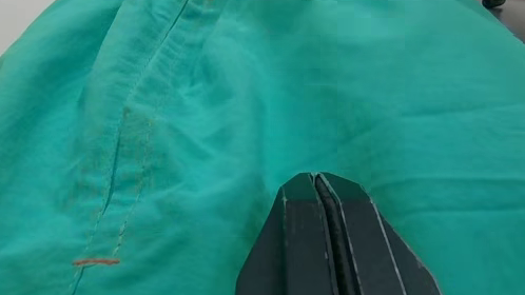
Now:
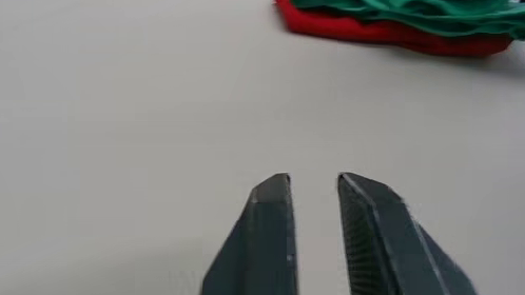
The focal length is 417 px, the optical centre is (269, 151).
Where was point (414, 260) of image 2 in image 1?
on the gripper
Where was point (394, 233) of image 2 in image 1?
on the gripper
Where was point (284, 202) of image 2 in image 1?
on the gripper
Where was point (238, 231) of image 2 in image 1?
on the gripper
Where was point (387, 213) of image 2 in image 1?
on the gripper
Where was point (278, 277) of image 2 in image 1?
on the gripper
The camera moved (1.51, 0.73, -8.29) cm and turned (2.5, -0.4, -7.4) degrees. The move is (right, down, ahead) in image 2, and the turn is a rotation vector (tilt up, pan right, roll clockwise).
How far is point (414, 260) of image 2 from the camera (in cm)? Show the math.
In image 1: it moves with the camera, so can't triangulate
Estimated depth ~ 6.3 cm
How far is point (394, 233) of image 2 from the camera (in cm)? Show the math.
In image 1: it moves with the camera, so can't triangulate
Estimated depth ~ 6.8 cm
